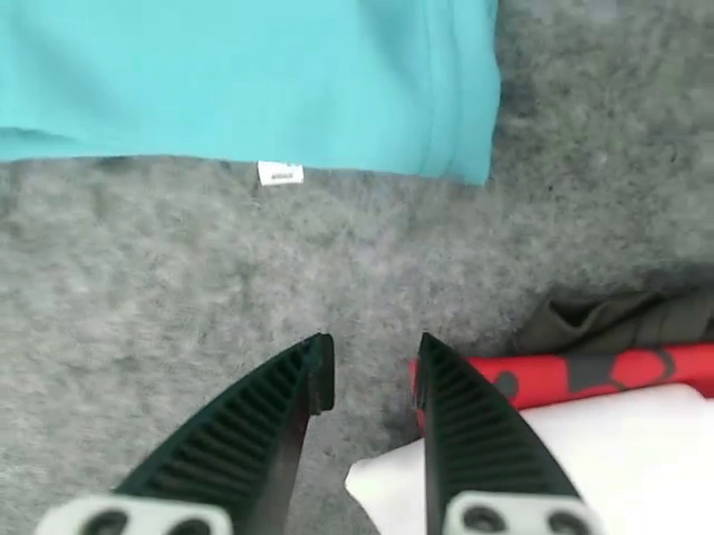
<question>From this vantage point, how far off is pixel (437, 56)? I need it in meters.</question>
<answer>About 0.127m</answer>
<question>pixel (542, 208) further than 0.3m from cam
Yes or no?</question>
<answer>No</answer>
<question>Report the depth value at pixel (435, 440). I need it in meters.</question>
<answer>About 0.095m</answer>
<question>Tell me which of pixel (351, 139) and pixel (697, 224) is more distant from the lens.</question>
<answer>Pixel (697, 224)</answer>
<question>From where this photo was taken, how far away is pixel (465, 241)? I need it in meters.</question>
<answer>About 0.177m</answer>
